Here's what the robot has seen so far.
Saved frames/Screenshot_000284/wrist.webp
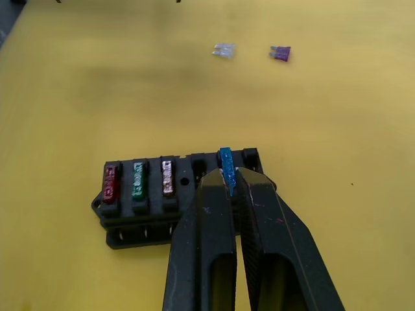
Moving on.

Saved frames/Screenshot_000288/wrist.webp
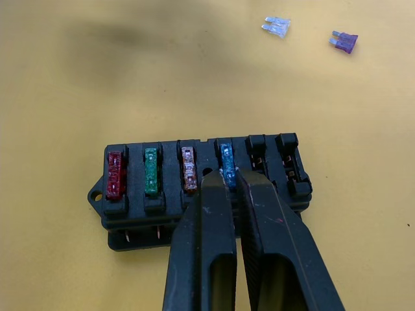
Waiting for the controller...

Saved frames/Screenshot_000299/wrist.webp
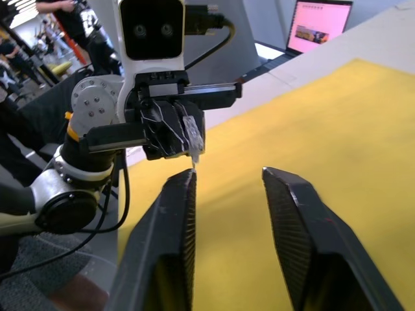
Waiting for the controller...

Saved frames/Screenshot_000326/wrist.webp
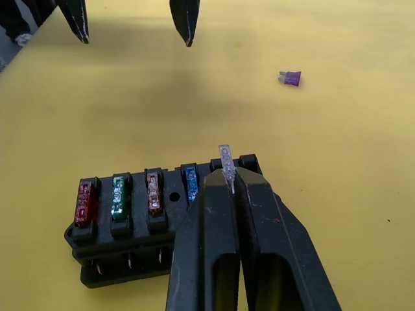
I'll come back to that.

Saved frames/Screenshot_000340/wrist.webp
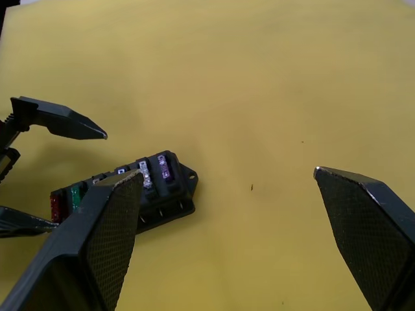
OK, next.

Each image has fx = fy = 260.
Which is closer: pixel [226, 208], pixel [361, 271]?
Pixel [361, 271], I think.

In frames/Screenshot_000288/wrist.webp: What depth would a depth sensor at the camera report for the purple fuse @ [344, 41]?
184 mm, roughly.

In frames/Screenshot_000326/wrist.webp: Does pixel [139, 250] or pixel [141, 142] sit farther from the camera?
Pixel [141, 142] is the farther one.

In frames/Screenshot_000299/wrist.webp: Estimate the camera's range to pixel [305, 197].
Its depth is about 70 mm.

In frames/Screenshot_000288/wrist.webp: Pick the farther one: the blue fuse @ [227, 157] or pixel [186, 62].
Farther: pixel [186, 62]

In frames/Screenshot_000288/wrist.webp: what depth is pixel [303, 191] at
About 113 mm from the camera.

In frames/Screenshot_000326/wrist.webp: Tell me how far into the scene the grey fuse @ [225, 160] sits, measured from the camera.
Looks like 111 mm.

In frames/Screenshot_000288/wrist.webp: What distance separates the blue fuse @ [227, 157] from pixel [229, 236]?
Looks like 56 mm.

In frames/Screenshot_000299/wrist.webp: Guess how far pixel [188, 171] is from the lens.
About 96 mm from the camera.

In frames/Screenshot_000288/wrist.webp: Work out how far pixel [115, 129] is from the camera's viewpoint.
Looks like 140 mm.

